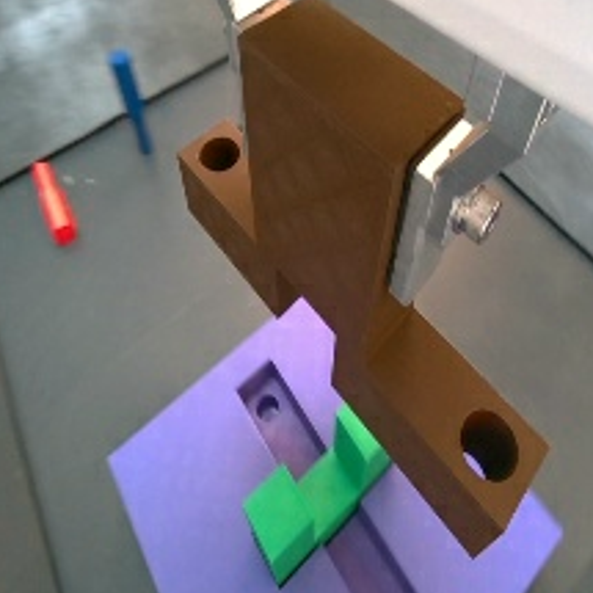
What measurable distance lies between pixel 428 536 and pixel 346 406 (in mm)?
92

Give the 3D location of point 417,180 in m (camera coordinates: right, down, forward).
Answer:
(0.032, -0.023, 0.113)

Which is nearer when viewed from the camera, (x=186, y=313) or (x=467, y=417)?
(x=467, y=417)

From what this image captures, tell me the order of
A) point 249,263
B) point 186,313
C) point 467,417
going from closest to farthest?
point 467,417 → point 249,263 → point 186,313

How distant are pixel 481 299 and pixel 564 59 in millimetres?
402

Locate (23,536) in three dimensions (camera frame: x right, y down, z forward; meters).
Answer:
(-0.210, 0.139, 0.337)

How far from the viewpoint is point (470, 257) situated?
17.98 inches

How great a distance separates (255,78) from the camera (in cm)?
14.0

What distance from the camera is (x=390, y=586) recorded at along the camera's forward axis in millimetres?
298

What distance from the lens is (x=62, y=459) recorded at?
1.247 feet

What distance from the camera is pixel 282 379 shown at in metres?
0.35

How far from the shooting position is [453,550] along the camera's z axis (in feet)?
0.94

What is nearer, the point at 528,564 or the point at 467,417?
the point at 467,417

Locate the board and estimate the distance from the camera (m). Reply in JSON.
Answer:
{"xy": [224, 497], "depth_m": 0.307}

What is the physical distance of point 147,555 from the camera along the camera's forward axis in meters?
0.29

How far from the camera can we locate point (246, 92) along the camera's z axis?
0.482ft

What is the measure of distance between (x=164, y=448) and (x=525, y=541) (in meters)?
0.26

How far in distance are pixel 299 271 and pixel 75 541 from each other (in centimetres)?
29.4
